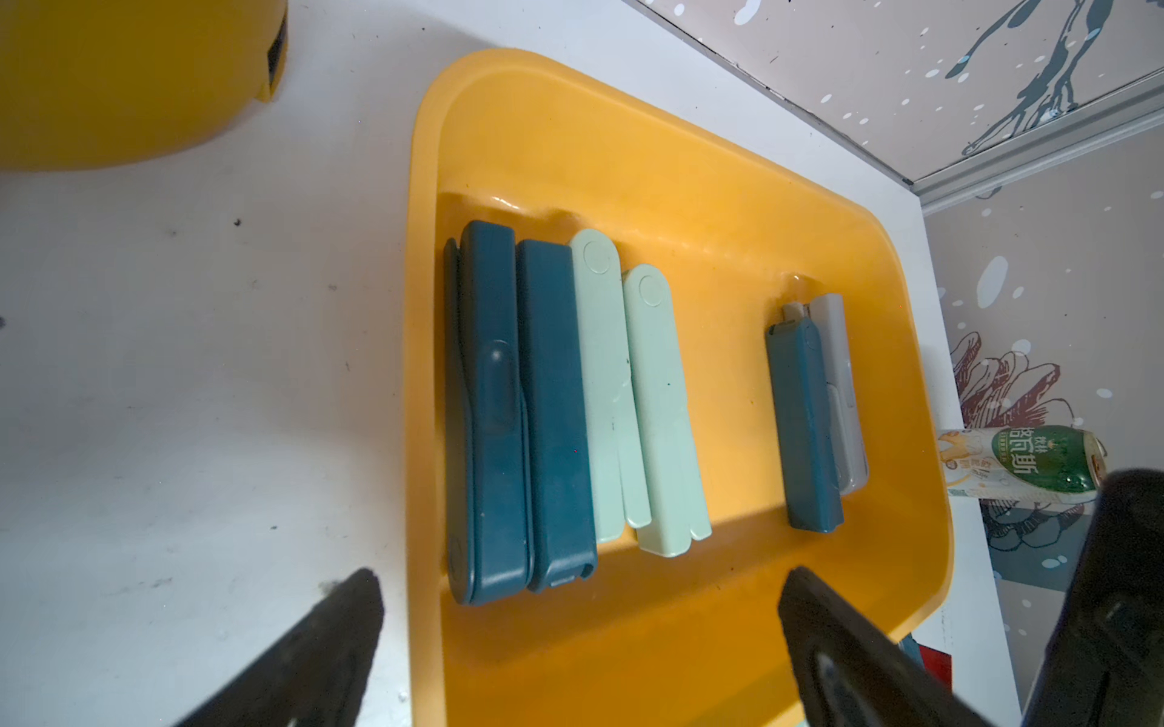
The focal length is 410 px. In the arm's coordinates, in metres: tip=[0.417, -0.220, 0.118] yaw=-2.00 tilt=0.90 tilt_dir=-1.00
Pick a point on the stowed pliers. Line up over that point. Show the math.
Stowed pliers: pixel (661, 408)
Going straight down, the gripper lands at: (479, 544)
Offset right in the picture ~ 0.094 m
Offset up in the picture ~ 0.052 m
Picture right, in the arm's axes = (cos(yaw), sin(yaw)) = (cos(-2.00), sin(-2.00)) = (-0.416, -0.909)
Picture up, in the arm's axes = (-sin(yaw), cos(yaw)) = (0.909, -0.416)
Move = offset right * picture right + offset up * picture up = 0.094 * (-0.416, -0.909) + 0.052 * (0.909, -0.416) = (0.008, -0.107) m
New position = tip + move = (0.417, -0.220) + (0.008, -0.107) = (0.425, -0.327) m
Length of the move = sqrt(0.008**2 + (-0.107)**2) = 0.107 m
Lined up to begin with (within 0.02 m)? 0.107 >= 0.02, so no
